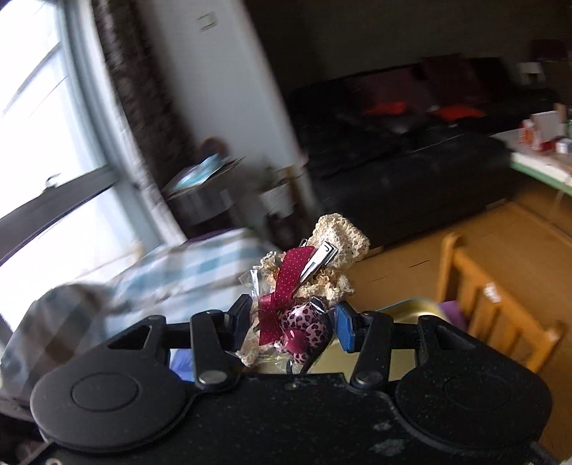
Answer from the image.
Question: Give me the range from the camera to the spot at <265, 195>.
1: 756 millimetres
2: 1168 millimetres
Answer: 2

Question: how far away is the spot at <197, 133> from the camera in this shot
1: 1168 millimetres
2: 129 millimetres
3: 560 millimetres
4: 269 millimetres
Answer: 1

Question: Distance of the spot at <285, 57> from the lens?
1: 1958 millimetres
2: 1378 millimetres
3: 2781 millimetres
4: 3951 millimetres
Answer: 1

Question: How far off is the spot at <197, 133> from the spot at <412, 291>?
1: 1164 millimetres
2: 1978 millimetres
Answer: 1

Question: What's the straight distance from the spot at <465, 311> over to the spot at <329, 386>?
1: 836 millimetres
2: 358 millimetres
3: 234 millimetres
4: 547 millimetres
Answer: 2

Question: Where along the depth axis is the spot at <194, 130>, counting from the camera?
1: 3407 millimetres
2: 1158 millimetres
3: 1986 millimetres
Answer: 2

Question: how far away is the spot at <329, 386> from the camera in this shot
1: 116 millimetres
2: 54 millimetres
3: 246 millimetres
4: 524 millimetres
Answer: 2

